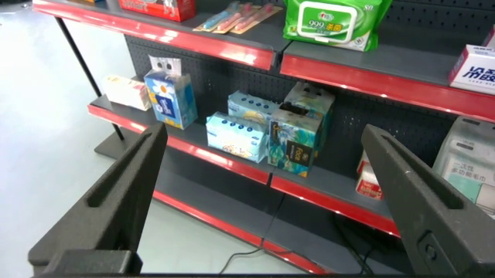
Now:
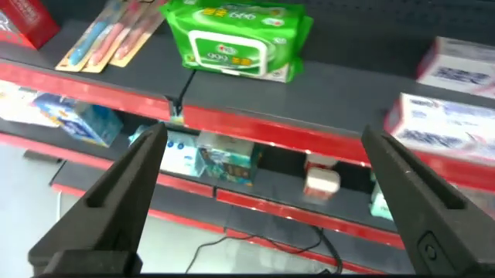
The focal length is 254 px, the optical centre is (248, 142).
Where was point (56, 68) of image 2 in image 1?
[193, 30]
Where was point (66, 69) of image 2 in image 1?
[200, 30]
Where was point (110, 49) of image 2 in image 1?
[232, 24]
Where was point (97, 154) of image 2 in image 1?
[173, 136]
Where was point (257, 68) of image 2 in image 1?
[345, 33]
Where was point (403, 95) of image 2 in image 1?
[467, 45]
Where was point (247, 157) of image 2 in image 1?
[313, 133]
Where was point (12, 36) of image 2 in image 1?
[168, 11]
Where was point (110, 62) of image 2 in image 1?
[230, 30]
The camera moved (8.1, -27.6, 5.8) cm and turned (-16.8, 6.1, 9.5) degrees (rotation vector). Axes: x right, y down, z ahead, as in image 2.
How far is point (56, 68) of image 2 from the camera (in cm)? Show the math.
Match in image 1: (193, 30)
Lens distortion: small
Corrected for the turn = (193, 30) rotated by (16.8, -6.1, -9.5) degrees = (120, -65)
Shift in y = -65 - 68 = -133 px
Pixels from centre = -65 - 142 = -207 px
Depth = (focal length * move down - pixels from centre * move ahead) / shift = (254 * (-27.6) - (-207) * 5.8) / (-133) = (-7010.4 - (-1200.6)) / (-133) = -5809.8 / (-133) = 43.7 cm
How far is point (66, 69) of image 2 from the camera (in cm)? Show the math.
Match in image 1: (200, 30)
Lens distortion: small
Corrected for the turn = (200, 30) rotated by (16.8, -6.1, -9.5) degrees = (129, -66)
Shift in y = -66 - 69 = -135 px
Pixels from centre = -66 - 142 = -208 px
Depth = (focal length * move down - pixels from centre * move ahead) / shift = (254 * (-27.6) - (-208) * 5.8) / (-135) = (-7010.4 - (-1206.4)) / (-135) = -5804 / (-135) = 43.0 cm
